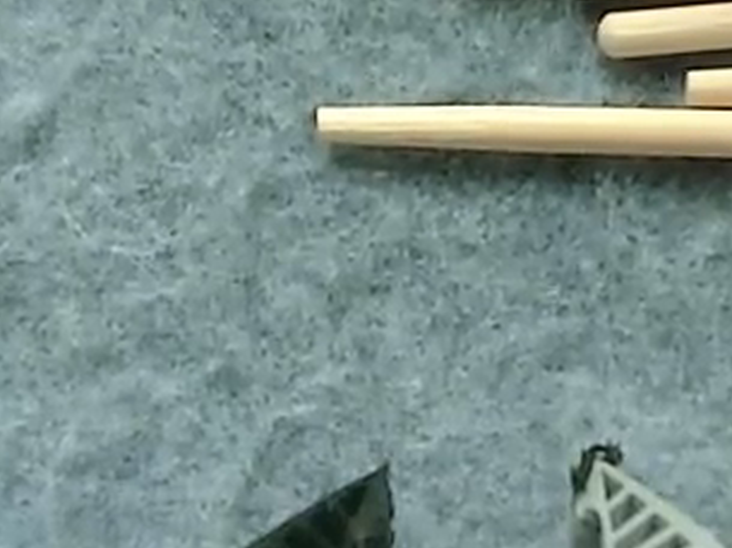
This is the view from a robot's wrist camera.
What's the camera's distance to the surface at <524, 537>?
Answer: 0.130 m
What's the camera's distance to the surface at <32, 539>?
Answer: 0.138 m
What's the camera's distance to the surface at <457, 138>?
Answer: 0.134 m
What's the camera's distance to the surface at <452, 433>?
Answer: 0.133 m
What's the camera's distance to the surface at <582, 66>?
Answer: 0.138 m
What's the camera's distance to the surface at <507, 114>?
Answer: 0.133 m
